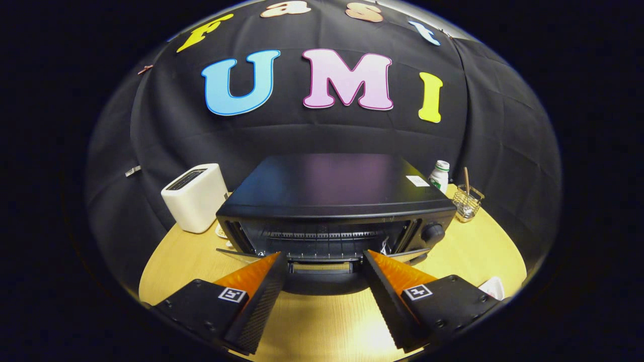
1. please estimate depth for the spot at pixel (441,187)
0.37 meters
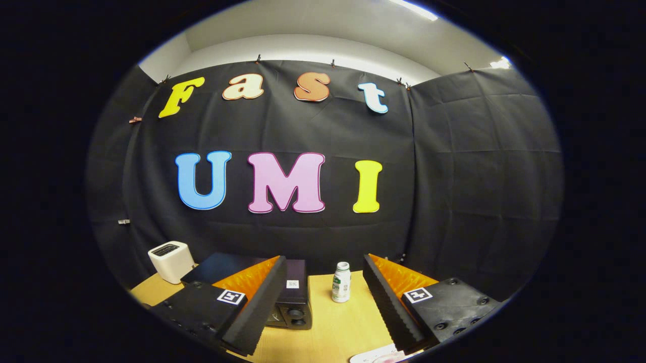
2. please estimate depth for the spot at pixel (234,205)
0.69 meters
